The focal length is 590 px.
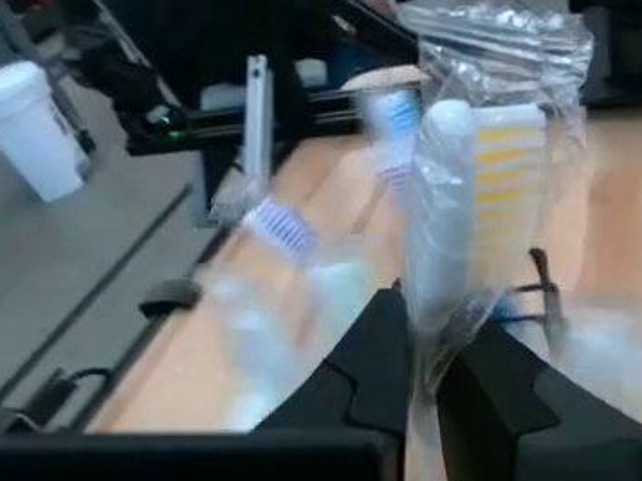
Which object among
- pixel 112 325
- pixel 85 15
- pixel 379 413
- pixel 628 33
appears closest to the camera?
pixel 379 413

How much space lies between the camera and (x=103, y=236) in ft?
8.535

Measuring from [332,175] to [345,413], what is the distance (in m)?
0.539

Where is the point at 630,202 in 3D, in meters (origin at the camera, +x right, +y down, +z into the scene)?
(0.227, -0.028, 0.412)

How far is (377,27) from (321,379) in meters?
0.532

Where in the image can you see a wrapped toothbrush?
(439,231)

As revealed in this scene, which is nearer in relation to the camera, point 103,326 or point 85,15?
point 85,15

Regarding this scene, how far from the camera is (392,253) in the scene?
465mm

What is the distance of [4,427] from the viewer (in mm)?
387

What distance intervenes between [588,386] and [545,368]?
0.279 metres

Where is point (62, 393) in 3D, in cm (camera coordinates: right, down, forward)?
(-18.4, 10.9, 43.6)

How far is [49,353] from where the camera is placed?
2.047 metres

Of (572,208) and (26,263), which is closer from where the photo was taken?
(572,208)

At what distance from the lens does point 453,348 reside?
0.082 meters

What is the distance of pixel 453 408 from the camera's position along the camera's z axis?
8.2 centimetres

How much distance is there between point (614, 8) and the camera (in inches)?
18.19

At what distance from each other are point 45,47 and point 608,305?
157.62 inches

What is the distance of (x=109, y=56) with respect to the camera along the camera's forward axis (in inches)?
28.40
